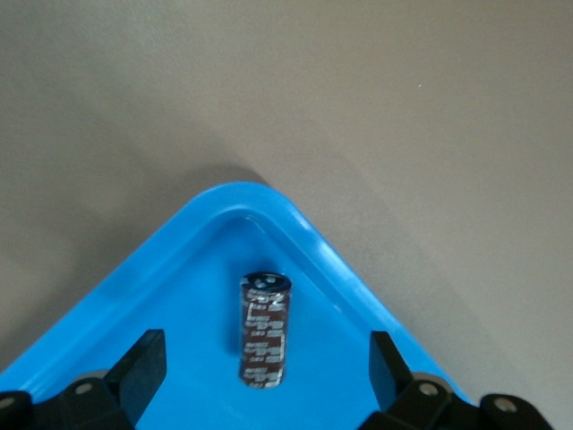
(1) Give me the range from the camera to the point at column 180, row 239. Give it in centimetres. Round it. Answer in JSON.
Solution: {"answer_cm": 17}
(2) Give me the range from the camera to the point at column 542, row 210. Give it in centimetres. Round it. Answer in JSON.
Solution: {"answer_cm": 23}
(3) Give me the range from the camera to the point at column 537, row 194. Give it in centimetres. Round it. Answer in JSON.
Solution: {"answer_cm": 23}
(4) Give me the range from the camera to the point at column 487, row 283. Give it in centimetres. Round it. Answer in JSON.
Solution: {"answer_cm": 24}
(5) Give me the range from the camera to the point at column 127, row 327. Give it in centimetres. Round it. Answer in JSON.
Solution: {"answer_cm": 20}
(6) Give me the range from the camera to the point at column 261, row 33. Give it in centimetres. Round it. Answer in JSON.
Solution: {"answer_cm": 18}
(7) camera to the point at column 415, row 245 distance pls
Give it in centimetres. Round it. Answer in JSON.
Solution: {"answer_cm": 23}
